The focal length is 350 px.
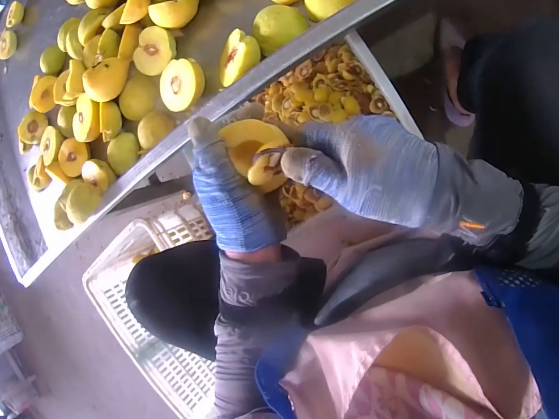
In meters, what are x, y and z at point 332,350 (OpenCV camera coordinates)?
(0.037, 0.103, 0.235)

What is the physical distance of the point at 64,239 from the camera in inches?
20.93

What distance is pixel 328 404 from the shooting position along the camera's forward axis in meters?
0.218

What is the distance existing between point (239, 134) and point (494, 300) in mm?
233

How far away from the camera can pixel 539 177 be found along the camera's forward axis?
240mm

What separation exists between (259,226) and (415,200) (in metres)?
0.127

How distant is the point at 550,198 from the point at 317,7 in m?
0.300

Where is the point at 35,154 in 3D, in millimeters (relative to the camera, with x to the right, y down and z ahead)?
(-521, -107, 600)

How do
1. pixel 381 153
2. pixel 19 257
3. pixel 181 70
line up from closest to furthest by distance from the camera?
1. pixel 381 153
2. pixel 181 70
3. pixel 19 257

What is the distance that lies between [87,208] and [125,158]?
0.312 ft

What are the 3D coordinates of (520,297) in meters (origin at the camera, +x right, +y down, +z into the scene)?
(0.161, 0.063, 0.189)

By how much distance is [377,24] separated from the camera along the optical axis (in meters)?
0.650

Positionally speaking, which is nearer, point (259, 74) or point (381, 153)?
point (381, 153)

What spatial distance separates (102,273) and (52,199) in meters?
0.347

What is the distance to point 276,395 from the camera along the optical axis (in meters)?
0.246

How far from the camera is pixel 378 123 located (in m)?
0.263

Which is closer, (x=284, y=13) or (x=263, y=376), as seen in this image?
(x=263, y=376)

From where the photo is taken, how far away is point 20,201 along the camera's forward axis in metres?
0.676

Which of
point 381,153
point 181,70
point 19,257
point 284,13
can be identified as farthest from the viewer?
point 19,257

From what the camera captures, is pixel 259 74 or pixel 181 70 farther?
pixel 181 70

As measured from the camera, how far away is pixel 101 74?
1.333ft

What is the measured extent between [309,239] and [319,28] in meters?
0.301

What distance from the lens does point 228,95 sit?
0.361 metres
